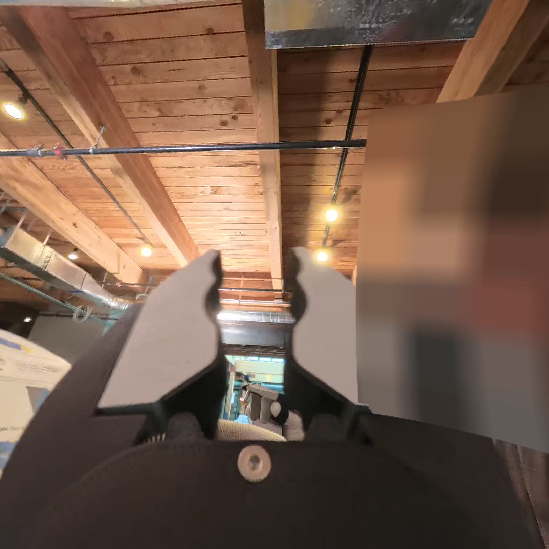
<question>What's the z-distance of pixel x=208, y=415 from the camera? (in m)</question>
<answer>0.071</answer>
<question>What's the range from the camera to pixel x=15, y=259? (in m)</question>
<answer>2.786</answer>
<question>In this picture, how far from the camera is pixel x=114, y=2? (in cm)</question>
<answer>91.4</answer>
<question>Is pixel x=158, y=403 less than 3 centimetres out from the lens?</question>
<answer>No.</answer>
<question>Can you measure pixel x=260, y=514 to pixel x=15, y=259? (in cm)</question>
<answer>395.9</answer>
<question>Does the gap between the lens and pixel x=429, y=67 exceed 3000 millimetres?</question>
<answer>No.</answer>
